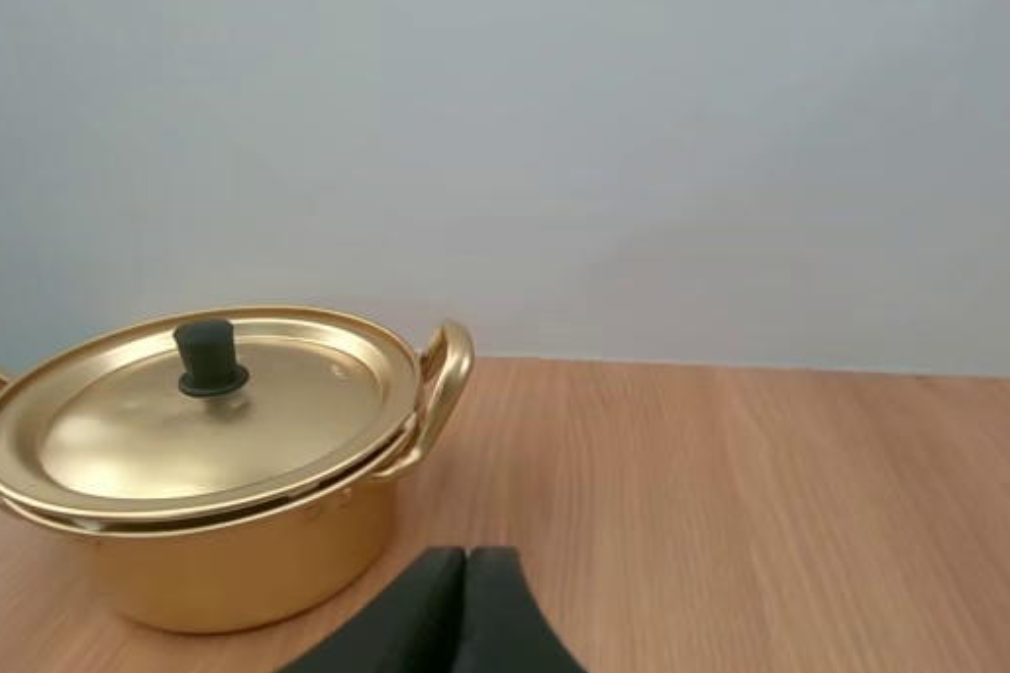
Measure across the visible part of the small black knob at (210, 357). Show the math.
Real size ~ 2.9 cm
Opposite edges: (206, 321), (215, 395)
Size in the image = sqrt((215 - 206)**2 + (395 - 321)**2) = 75 px
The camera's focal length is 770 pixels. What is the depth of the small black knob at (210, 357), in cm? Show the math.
Depth = focal length * real size / size in the image = 770 * 2.9 / 75 = 29.8 cm
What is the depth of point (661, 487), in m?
0.38
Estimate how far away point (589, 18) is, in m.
0.40
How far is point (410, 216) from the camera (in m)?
0.47
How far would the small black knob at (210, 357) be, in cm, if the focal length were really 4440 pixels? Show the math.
Depth = focal length * real size / size in the image = 4440 * 2.9 / 75 = 171.7 cm
